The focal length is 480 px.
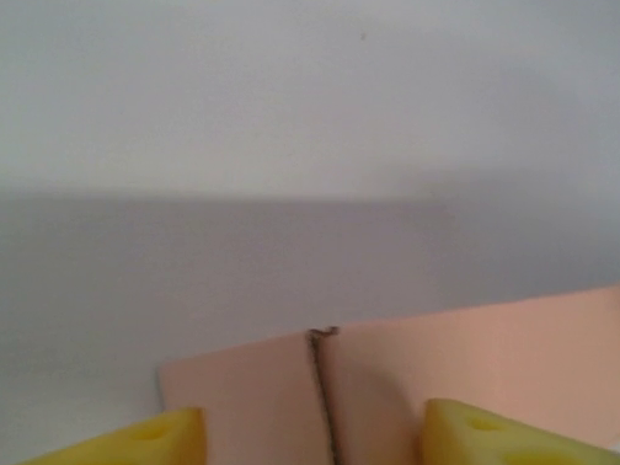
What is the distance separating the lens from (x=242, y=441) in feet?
0.39

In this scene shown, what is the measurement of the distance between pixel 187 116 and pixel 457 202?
164mm

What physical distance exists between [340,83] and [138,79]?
11.0 centimetres

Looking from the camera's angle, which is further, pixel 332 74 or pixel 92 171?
pixel 332 74

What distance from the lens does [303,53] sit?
0.837 feet

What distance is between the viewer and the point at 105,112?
0.19 meters

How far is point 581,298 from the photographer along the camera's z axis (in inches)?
5.61

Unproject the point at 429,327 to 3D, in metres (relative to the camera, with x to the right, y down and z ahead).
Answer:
(0.027, 0.021, 0.107)

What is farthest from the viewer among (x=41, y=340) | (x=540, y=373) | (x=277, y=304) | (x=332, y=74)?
(x=332, y=74)

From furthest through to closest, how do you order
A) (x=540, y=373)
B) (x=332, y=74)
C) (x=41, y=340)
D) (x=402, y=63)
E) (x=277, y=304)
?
(x=402, y=63) → (x=332, y=74) → (x=277, y=304) → (x=41, y=340) → (x=540, y=373)

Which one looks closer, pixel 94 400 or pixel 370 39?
pixel 94 400

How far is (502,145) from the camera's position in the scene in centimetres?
33.3

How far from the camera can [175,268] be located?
18.1 centimetres

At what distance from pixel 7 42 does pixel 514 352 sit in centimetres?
19.6

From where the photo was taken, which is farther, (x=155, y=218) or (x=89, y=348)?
(x=155, y=218)

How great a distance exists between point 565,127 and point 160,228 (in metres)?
0.34

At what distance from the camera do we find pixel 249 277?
0.20 meters

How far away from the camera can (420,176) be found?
0.28 m

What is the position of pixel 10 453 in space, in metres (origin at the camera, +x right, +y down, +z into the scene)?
(-0.088, 0.065, 0.136)

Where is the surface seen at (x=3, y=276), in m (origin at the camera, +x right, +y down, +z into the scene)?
(-0.098, 0.014, 0.150)

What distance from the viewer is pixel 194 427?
8.6 cm

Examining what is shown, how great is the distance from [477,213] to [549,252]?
7.1 centimetres
